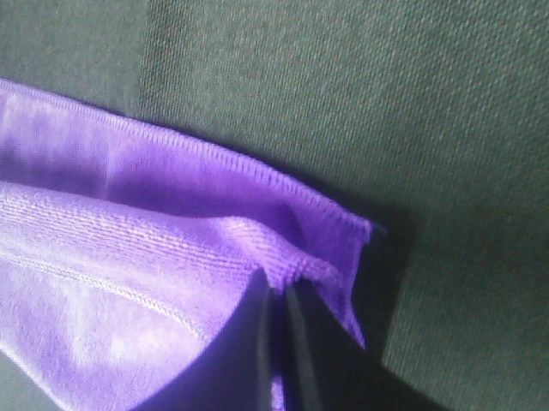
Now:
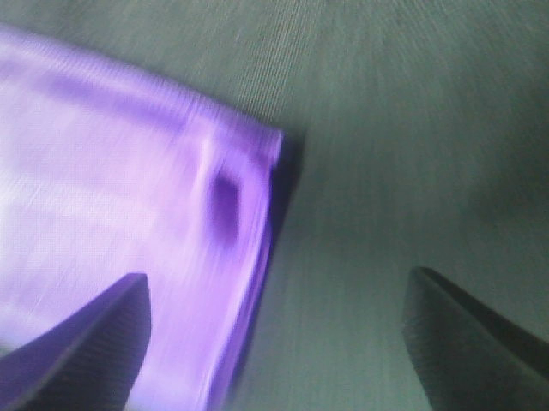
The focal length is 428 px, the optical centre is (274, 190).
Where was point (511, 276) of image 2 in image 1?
out of view
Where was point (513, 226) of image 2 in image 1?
out of view
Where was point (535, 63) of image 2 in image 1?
out of view
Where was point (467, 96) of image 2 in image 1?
out of view
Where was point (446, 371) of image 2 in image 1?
on the gripper
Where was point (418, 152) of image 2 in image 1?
out of view
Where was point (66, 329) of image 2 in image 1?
on the gripper
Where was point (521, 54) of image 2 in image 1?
out of view
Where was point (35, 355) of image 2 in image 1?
on the gripper
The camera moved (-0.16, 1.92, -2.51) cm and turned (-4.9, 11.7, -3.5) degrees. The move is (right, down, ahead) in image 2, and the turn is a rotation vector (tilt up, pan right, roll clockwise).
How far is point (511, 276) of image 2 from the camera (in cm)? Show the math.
In image 1: out of view, so can't triangulate
Depth: about 16.0 cm
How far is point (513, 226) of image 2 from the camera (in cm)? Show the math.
In image 1: out of view, so can't triangulate
Depth: about 15.8 cm
